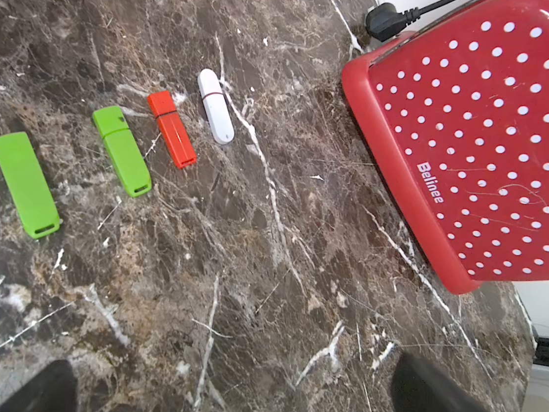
Question: If this photo were flipped vertically, which side would the red drive at (x=160, y=99) be on, left or right?
Answer: left

Question: Which side of the image centre is crowded by the red drive at (x=160, y=99), left or right?
Answer: left

Question: To centre the green USB drive at (x=127, y=160), which direction would be counterproductive to pan, right or left?
Answer: right

